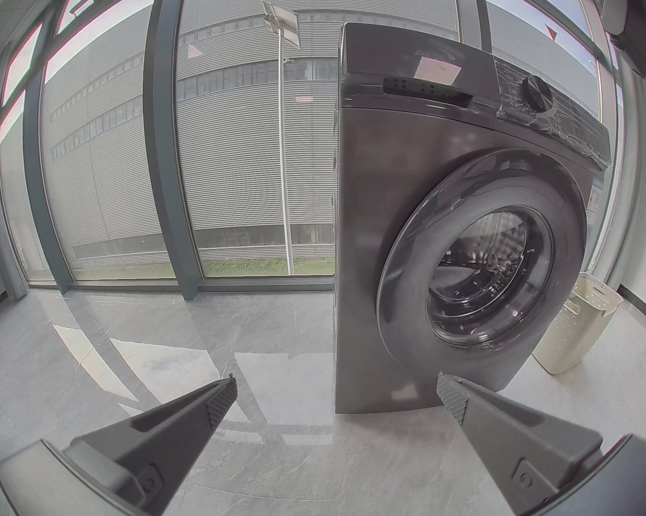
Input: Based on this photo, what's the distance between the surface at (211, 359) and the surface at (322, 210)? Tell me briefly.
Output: The segment joining the surface at (211, 359) and the surface at (322, 210) has a length of 32in.
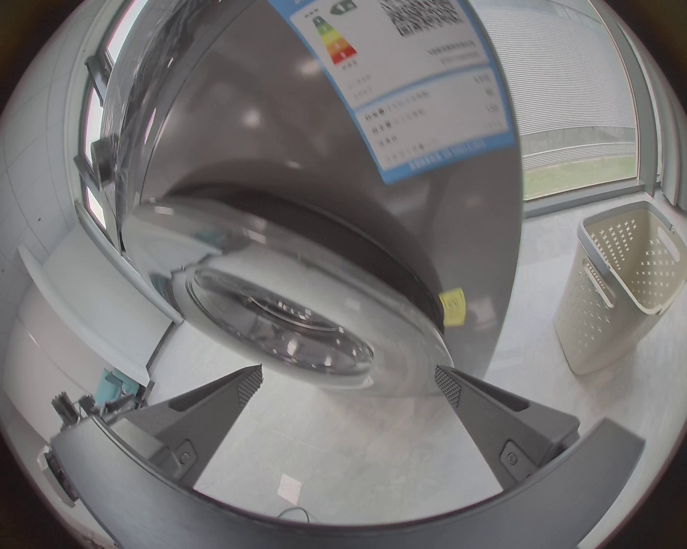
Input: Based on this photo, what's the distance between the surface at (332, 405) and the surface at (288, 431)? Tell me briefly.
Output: The segment joining the surface at (332, 405) and the surface at (288, 431) has a length of 9in.
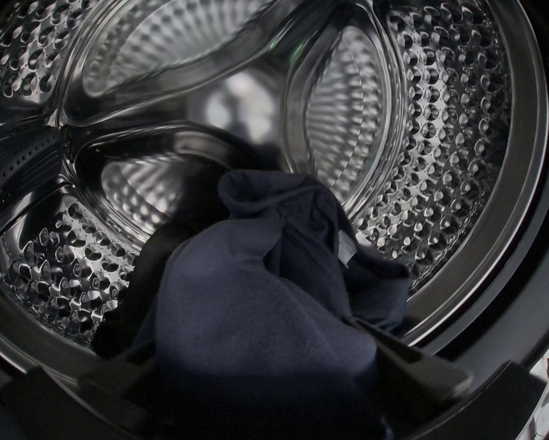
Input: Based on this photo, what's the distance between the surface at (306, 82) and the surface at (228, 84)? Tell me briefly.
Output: The segment joining the surface at (306, 82) and the surface at (228, 84) has a length of 3in.
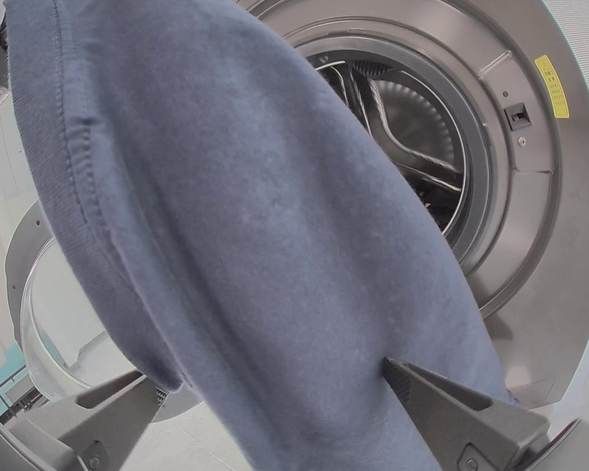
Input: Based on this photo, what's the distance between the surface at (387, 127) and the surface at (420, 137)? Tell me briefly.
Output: The segment joining the surface at (387, 127) and the surface at (420, 137) has a length of 3in.
